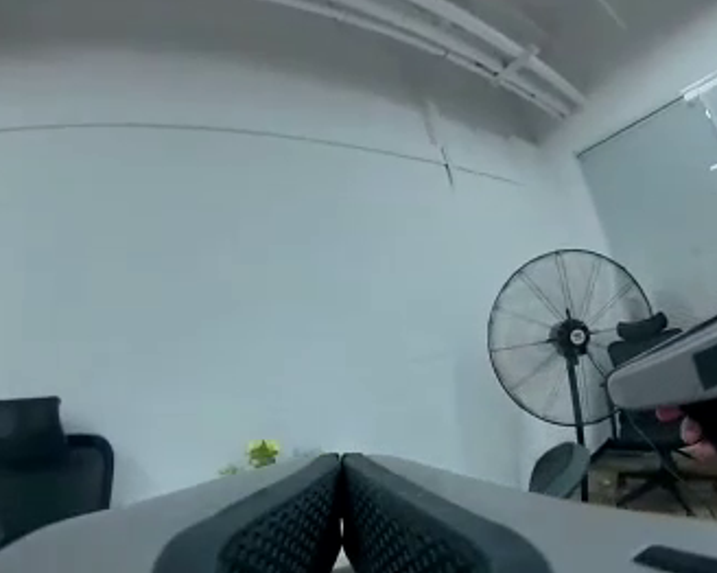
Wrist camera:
Input: From the camera's viewpoint, is the point at <416, 167> closer in than the point at <304, 154>? (yes/no)
Output: no
Input: Estimate the distance between the camera and the point at <333, 55>.
Output: 2.42 metres
Input: What's the distance to the point at <545, 82> from the camera position?
Output: 2.82 metres
Input: Report the depth value at the point at <112, 145>.
Output: 1.40 metres
